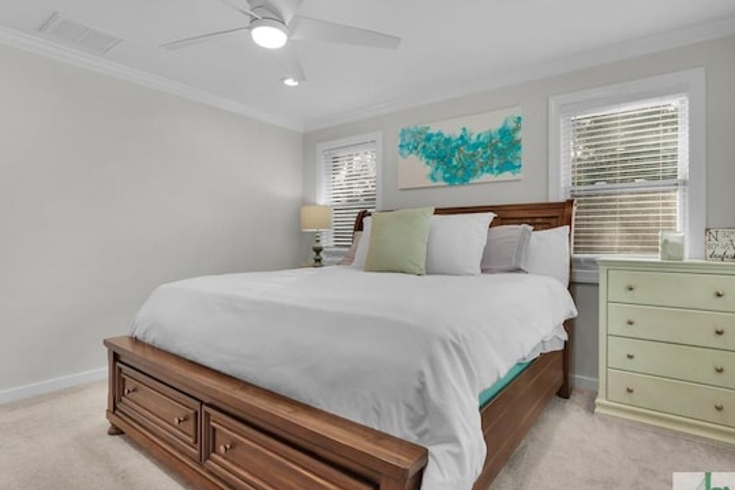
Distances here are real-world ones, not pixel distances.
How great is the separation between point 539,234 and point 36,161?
3.58 meters

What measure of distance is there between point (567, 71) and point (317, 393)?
2959 mm

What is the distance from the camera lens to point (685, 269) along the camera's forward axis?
84.3 inches

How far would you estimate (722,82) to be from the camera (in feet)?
7.84

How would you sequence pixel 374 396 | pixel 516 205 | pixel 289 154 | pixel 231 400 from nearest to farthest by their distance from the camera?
pixel 374 396 → pixel 231 400 → pixel 516 205 → pixel 289 154

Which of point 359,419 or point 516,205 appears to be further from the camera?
point 516,205

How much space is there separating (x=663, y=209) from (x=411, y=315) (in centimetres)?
235

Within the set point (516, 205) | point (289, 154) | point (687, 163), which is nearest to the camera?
point (687, 163)

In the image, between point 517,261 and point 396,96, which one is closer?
point 517,261

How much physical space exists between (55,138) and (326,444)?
3030 mm

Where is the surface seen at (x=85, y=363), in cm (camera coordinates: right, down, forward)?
(-215, 91, 304)

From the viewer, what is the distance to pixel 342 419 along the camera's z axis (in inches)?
49.7

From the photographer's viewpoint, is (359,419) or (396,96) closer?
(359,419)

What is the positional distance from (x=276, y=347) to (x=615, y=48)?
119 inches

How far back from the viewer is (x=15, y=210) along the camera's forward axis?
269 cm

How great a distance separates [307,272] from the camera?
2.84m

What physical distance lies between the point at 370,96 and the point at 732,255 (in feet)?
10.0

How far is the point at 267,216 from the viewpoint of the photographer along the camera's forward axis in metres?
4.35

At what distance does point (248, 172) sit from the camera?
4.13m

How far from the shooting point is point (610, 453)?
1.93 m

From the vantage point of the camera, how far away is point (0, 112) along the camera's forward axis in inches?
103

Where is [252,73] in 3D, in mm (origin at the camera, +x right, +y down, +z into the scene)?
(-963, -1449, 3287)

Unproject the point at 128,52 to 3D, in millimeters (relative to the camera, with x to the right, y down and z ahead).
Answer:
(-1770, -1429, 2917)
